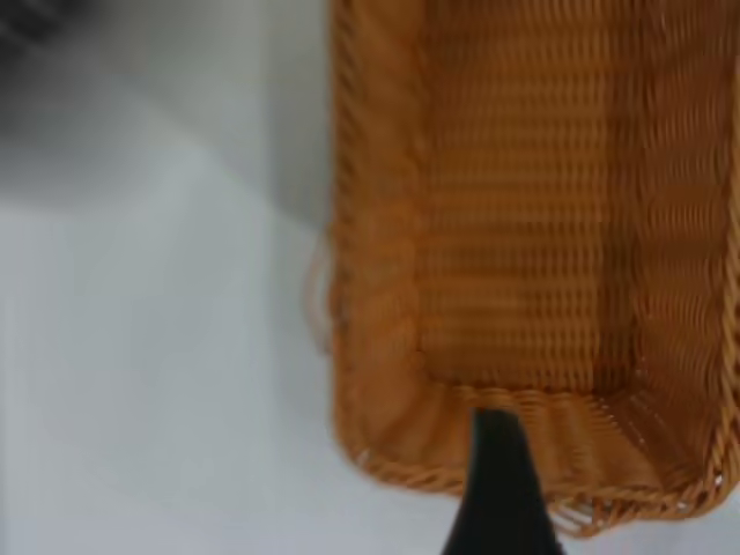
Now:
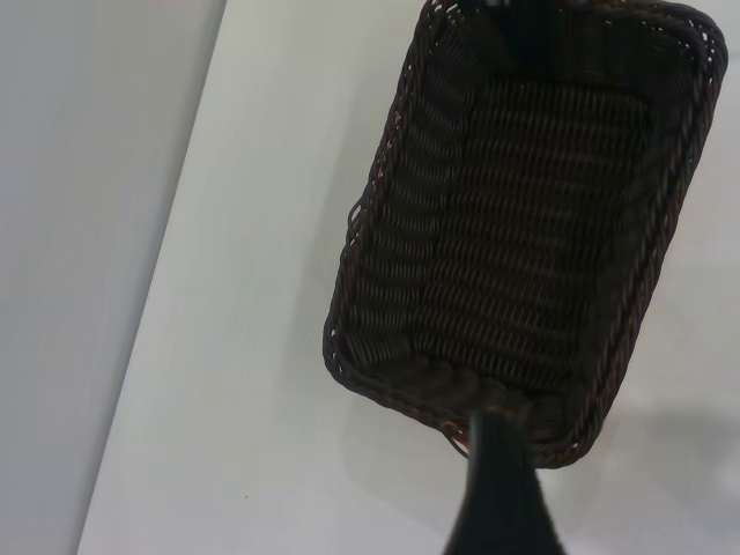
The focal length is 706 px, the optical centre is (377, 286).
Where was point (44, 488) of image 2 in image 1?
out of view
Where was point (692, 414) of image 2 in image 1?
out of view
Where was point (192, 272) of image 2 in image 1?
[37, 291]
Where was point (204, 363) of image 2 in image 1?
[85, 415]
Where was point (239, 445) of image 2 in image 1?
[162, 515]
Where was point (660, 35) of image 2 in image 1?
out of view
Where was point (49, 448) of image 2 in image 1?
out of view
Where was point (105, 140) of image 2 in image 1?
out of view
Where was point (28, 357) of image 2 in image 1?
out of view
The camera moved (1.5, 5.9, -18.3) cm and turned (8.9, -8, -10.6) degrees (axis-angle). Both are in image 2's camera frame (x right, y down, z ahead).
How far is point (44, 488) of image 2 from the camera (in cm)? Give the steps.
Same point in image 1: out of view, so can't triangulate
Estimated depth ≈ 64.5 cm
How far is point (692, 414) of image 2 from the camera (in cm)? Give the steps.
Same point in image 1: out of view, so can't triangulate
Estimated depth ≈ 54.0 cm
